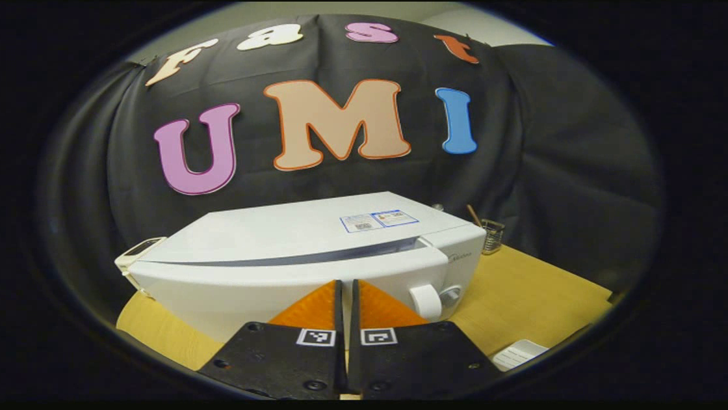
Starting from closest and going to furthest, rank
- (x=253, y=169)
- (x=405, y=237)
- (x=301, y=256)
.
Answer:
(x=301, y=256) → (x=405, y=237) → (x=253, y=169)

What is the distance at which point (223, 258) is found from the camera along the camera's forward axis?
15.7cm

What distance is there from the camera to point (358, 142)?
51.2 cm

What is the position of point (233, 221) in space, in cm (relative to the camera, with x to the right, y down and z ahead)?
(-19.5, 2.9, 26.7)

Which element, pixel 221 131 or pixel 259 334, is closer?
pixel 259 334

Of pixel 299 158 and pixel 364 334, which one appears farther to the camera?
pixel 299 158

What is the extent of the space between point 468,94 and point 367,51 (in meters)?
0.383

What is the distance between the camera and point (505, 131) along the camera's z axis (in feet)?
2.089

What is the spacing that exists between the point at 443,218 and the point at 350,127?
370 mm

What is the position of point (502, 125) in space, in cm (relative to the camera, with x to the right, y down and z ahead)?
(54.3, -34.5, 62.0)

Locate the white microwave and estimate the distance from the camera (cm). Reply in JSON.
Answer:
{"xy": [297, 230], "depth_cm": 23.2}

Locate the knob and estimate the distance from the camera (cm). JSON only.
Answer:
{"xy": [427, 300], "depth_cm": 15.5}

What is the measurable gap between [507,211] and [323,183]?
0.762 meters

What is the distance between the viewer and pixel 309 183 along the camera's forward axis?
50.8cm

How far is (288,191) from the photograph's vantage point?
498mm

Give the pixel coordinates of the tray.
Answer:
(515, 353)

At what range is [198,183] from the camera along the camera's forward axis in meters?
0.422

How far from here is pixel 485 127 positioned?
2.034ft

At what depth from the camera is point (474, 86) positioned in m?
0.565

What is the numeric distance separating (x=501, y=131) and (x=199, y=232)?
93.5cm

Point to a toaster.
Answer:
(137,250)
